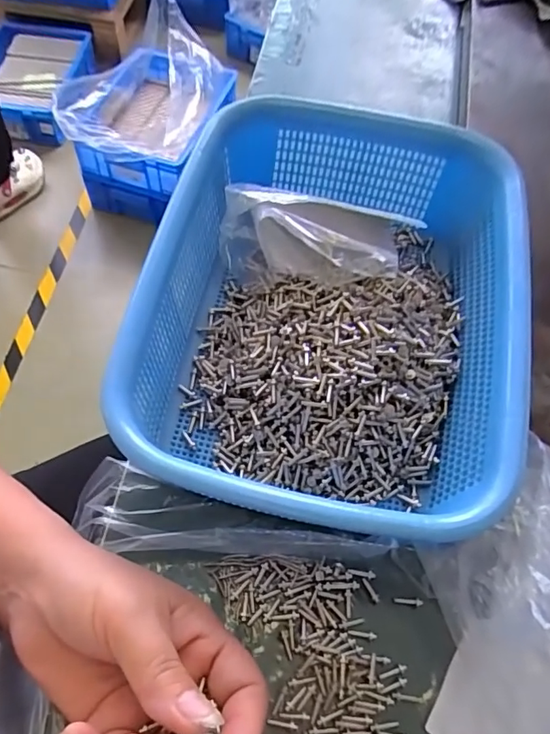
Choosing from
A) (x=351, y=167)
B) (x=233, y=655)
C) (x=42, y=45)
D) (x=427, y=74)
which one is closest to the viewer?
(x=233, y=655)

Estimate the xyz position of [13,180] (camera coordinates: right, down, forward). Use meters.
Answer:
(-0.750, -0.498, 1.501)

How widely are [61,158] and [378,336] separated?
5.452 feet

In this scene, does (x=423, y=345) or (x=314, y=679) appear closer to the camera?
(x=314, y=679)

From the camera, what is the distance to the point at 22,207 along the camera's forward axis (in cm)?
156.4

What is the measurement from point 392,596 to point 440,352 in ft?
0.50

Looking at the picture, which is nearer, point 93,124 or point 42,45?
point 93,124

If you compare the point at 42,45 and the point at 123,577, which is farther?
the point at 42,45

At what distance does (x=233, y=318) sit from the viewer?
357 mm

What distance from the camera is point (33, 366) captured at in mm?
1267

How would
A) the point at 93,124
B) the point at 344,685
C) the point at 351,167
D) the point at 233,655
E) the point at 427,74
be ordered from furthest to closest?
the point at 93,124 → the point at 427,74 → the point at 351,167 → the point at 344,685 → the point at 233,655

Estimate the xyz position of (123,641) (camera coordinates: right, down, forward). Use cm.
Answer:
(-6.2, 11.4, 18.6)

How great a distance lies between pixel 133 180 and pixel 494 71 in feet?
3.50

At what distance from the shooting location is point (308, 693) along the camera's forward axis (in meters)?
0.23

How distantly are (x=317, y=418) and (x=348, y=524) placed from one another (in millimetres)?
84

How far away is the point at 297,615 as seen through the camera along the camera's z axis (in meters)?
0.26

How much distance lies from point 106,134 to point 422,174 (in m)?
1.19

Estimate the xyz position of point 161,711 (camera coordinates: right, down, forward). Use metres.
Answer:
(-0.043, 0.133, 0.169)

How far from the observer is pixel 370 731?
228mm

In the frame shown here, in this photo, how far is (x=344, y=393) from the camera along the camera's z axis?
0.990 ft

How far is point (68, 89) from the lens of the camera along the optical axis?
4.425 feet

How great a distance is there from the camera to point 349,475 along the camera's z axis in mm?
293

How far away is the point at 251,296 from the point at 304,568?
0.614 ft
